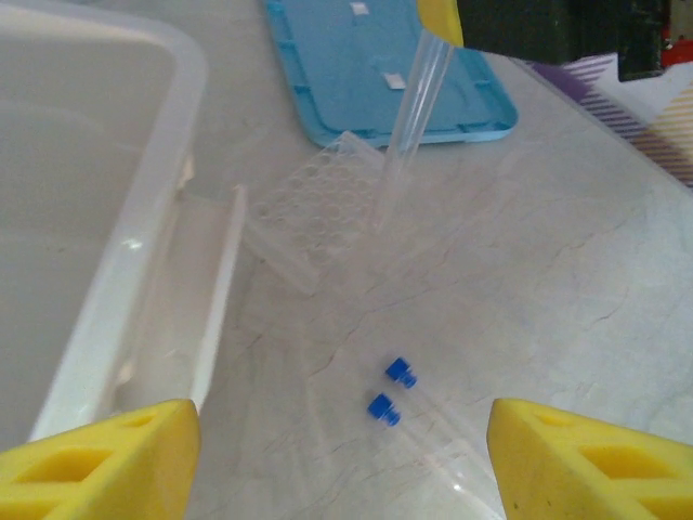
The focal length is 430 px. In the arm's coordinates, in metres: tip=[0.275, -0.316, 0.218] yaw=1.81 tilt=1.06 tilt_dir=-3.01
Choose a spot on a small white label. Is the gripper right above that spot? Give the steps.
Small white label: pixel (395, 81)
Where the gripper would land: (279, 500)
Offset right in the image ≈ 0.095 m
Offset up in the image ≈ 0.405 m
Image right, in the arm's axes = (cos(yaw), sin(yaw)) = (cos(1.81), sin(1.81)) = (-0.237, 0.972)
Image up, in the arm's axes = (-sin(yaw), cos(yaw)) = (-0.972, -0.237)
Move = offset right × image right + offset up × image up = 0.095 × (-0.237, 0.972) + 0.405 × (-0.972, -0.237) = (-0.416, -0.004) m
Goal = tip + move = (0.275, -0.316) + (-0.416, -0.004) = (-0.141, -0.320) m
Length of the move = √((-0.416)² + (-0.004)²) = 0.416 m
Lined up (within 0.02 m)? 0.416 ≥ 0.02, so no
